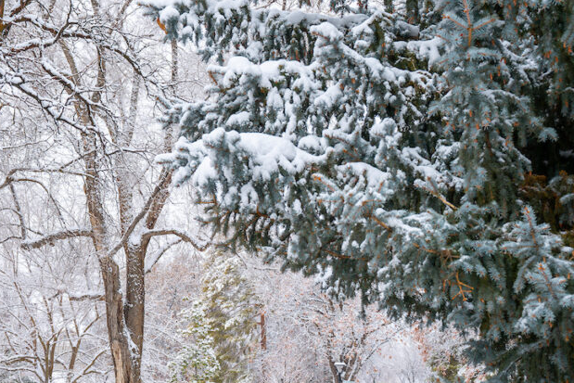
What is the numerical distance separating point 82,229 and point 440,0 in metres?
11.0

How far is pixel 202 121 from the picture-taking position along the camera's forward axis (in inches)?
267

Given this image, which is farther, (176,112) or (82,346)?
(82,346)

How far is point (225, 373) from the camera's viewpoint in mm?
37982

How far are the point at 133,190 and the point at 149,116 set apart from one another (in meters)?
1.65

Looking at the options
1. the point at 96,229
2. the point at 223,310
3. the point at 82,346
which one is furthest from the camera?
the point at 223,310

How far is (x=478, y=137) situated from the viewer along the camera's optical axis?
489 centimetres

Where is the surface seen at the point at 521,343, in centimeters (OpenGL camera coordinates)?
(157, -102, -447)

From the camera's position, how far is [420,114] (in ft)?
19.6

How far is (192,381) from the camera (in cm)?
3028

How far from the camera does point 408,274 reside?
4.62 metres

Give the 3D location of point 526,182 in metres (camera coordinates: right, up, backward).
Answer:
(1.85, 0.07, -5.20)

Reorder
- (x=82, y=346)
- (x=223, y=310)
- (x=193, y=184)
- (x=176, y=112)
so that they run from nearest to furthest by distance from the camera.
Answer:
1. (x=193, y=184)
2. (x=176, y=112)
3. (x=82, y=346)
4. (x=223, y=310)

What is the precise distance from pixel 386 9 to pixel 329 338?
26.6 meters

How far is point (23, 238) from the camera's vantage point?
48.9 feet

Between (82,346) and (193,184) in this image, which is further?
(82,346)

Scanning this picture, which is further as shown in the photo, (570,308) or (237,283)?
(237,283)

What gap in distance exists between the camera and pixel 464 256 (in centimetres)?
423

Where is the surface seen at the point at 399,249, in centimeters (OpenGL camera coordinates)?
(75, -39, -448)

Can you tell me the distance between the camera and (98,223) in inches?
564

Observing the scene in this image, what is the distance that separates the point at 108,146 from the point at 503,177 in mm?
6655

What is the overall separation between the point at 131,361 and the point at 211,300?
25.0 metres

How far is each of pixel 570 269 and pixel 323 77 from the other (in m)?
3.05
